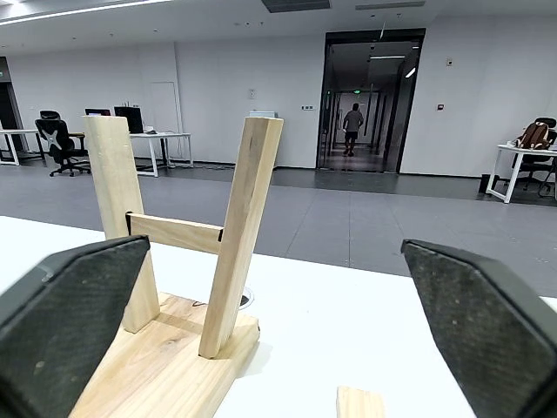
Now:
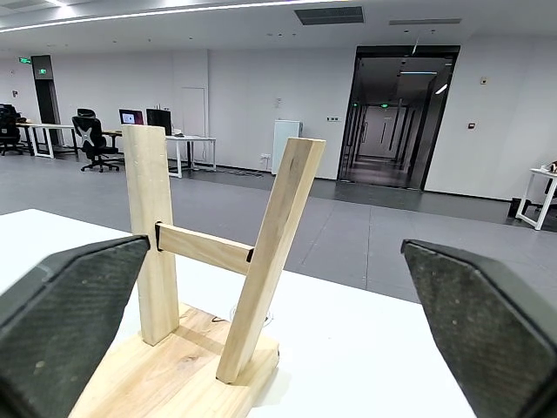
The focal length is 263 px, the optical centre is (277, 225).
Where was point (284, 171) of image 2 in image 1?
[244, 149]
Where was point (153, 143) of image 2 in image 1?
[116, 133]
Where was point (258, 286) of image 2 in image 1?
[230, 263]
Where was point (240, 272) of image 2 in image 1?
[213, 252]
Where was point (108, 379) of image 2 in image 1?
hidden
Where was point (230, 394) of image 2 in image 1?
[212, 367]
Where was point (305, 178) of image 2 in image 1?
[266, 156]
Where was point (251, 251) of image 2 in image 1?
[221, 230]
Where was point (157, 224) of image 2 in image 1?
[127, 214]
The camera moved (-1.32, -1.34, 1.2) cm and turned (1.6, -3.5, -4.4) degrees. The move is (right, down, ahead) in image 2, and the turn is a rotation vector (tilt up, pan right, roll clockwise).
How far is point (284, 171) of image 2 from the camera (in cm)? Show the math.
Same point in image 1: (244, 149)
Lens distortion: small
Without the rotation = (244, 149) rotated by (-1.6, 3.5, 4.4) degrees = (266, 156)
Shift in x = 266 − 284 = -18 px
Pixels from centre = 266 − 277 = -11 px
Depth = (focal length × move right − pixels from centre × move ahead) / shift = (263 × (-1.32) − (-11) × 1.2) / (-18) = (-347.16 − (-13.2)) / (-18) = -333.96 / (-18) = 18.6 cm
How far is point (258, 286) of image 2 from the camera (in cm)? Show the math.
Same point in image 1: (230, 263)
Lens distortion: small
Without the rotation = (230, 263) rotated by (-1.6, 3.5, 4.4) degrees = (243, 267)
Shift in y = 267 − 286 = -19 px
Pixels from centre = 267 − 225 = 42 px
Depth = (focal length × move down − pixels from centre × move ahead) / shift = (263 × (-1.34) − 42 × 1.2) / (-19) = (-352.42 − 50.4) / (-19) = -402.82 / (-19) = 21.2 cm
